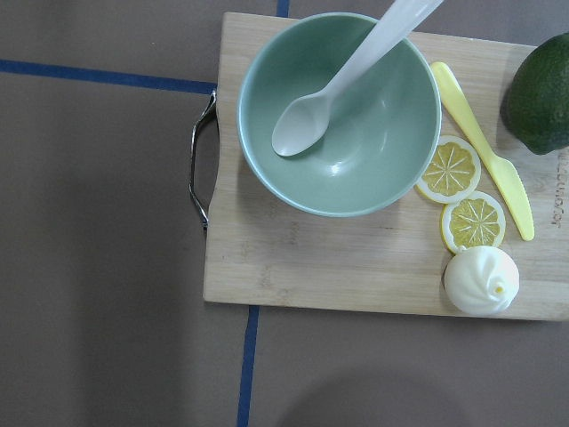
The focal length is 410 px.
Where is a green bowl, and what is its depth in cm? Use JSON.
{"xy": [374, 151], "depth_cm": 32.1}
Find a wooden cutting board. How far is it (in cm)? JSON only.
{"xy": [273, 253], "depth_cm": 34.7}
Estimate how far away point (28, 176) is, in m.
0.338
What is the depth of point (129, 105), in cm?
34.2
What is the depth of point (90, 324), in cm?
34.6
